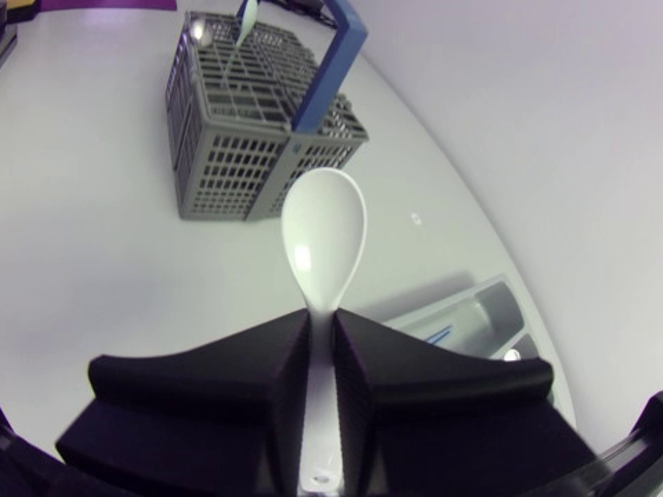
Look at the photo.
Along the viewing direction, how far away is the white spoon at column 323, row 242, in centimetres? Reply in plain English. The white spoon at column 323, row 242 lies at roughly 10.9 centimeters from the camera.
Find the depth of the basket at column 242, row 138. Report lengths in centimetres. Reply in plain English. Seen from the camera, the basket at column 242, row 138 lies at a depth of 20.3 centimeters.
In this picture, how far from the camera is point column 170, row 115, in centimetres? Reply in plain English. From the lens, point column 170, row 115 is about 29.9 centimeters away.
